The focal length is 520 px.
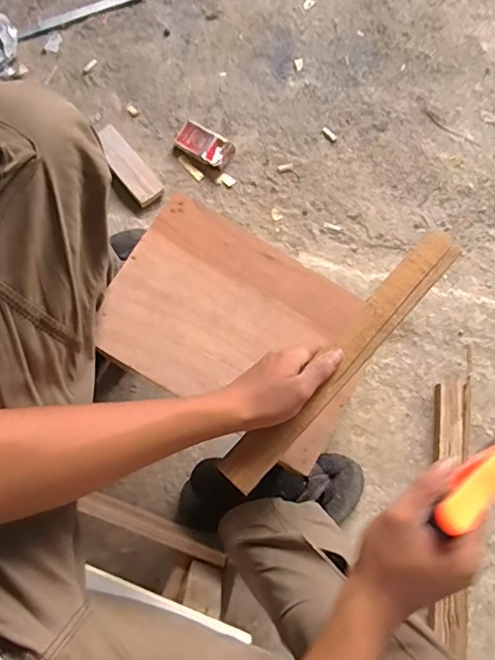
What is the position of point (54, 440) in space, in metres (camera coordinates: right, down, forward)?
(-0.135, 0.077, 0.361)

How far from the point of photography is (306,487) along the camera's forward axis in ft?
2.419

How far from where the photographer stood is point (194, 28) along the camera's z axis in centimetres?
98.6

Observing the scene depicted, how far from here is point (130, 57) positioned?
96.3cm

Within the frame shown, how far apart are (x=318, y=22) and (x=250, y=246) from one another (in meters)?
0.642

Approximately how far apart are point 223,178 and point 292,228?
0.492ft

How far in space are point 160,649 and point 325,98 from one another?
0.915 m

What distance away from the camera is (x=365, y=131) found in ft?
3.186

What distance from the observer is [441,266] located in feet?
1.767

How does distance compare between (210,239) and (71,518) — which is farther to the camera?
(210,239)

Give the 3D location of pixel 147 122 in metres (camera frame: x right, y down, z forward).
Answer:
(-0.181, -0.373, 0.934)

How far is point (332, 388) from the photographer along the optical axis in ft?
1.698

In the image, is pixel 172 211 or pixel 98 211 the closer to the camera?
pixel 98 211

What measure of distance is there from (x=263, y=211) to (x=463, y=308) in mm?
382

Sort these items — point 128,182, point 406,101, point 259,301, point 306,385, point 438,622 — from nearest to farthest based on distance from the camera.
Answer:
point 306,385
point 259,301
point 438,622
point 128,182
point 406,101

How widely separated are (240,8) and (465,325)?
2.416 feet

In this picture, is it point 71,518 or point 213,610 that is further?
point 213,610

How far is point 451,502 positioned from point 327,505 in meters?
0.424

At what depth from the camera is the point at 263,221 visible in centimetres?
91.7

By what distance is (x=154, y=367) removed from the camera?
61.7 centimetres

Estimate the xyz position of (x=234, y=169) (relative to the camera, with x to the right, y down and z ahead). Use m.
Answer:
(-0.023, -0.285, 0.917)

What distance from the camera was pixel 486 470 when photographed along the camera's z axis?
1.263 feet

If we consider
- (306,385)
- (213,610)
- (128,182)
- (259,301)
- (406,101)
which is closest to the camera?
(306,385)
